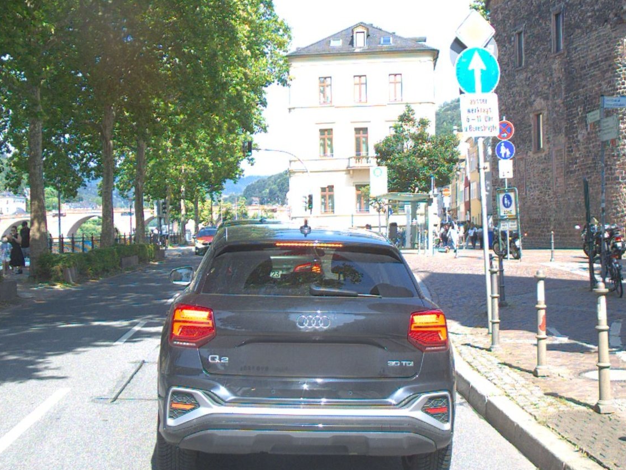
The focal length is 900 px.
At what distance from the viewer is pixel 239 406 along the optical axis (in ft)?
15.9

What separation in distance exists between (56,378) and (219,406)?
4834 millimetres

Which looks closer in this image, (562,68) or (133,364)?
(133,364)

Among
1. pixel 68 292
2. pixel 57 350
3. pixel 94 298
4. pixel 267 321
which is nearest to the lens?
pixel 267 321

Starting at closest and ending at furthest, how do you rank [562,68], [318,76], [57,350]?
[57,350] < [562,68] < [318,76]

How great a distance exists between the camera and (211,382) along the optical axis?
4.85 m

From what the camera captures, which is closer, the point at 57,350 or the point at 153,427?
the point at 153,427

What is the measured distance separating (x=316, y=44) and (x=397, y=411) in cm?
6738

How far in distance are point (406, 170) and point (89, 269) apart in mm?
18068

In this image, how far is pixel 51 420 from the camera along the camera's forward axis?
7087 mm

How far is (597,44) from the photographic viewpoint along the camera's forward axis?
1678 inches

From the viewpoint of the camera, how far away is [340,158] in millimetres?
68954

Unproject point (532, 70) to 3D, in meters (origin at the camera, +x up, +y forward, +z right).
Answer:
(8.61, 49.87, 12.03)

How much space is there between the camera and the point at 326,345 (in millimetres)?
4948

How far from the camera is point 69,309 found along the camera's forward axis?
1804 centimetres

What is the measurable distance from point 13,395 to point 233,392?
4.20 metres

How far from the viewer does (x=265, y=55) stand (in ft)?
131

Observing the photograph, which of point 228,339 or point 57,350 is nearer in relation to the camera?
point 228,339

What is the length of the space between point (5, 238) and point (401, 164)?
20.3 meters

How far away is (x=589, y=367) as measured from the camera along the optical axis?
8.42 metres

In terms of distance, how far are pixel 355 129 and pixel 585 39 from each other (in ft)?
88.9

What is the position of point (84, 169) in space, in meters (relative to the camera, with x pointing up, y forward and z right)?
(3.30, 47.20, -12.07)

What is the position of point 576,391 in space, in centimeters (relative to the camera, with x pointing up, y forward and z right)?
(-120, 731, 211)
